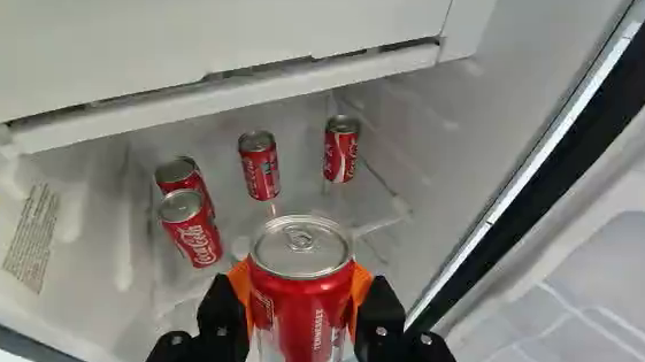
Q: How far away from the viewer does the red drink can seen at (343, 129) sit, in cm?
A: 42.6 cm.
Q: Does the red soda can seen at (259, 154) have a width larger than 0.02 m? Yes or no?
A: Yes.
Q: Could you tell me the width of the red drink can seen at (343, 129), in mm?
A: 52 mm.
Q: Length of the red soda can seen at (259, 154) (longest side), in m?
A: 0.109 m.
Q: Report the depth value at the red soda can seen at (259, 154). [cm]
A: 40.1 cm.
